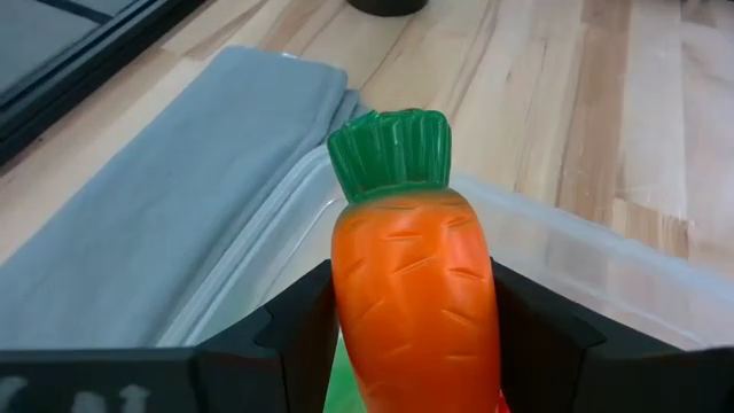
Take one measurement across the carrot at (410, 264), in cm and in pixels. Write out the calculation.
True size ~ 3.6 cm
Opposite edges: (333, 272), (489, 256)
Size in pixels = sqrt((489 - 333)**2 + (272 - 256)**2) = 157 px
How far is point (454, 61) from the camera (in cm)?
30.4
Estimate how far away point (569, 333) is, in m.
0.062
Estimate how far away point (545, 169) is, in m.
0.247
